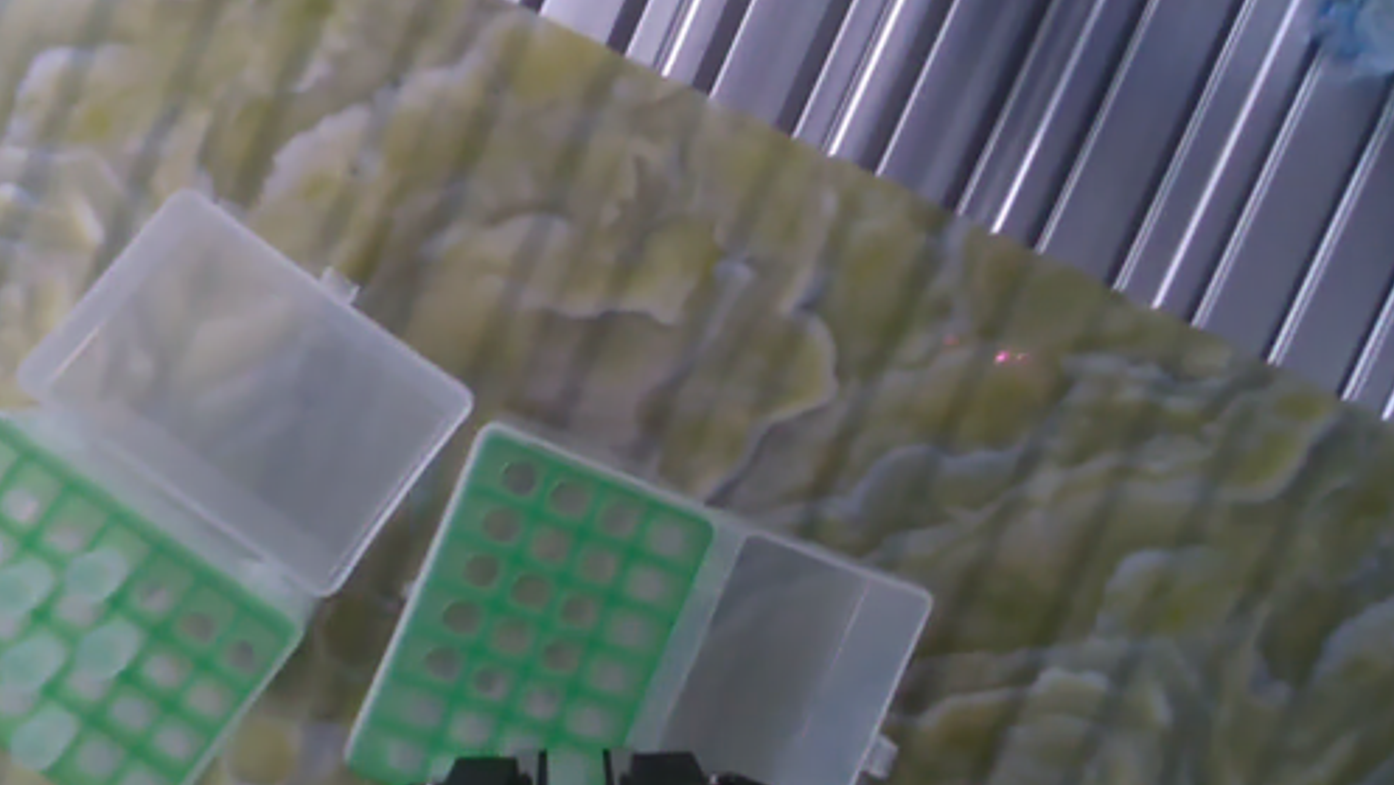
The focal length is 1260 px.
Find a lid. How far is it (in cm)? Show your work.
Position in the image: (256, 396)
Opposite edges: (98, 283), (398, 501)
Apparent span = √((398 - 98)² + (501 - 283)²) = 371 px
Actual span ≈ 15.3 cm
Depth = focal length × actual span / apparent span = 1260 × 15.3 / 371 = 52.0 cm
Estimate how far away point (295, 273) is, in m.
0.534
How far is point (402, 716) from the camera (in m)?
0.420
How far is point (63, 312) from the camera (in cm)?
53.1
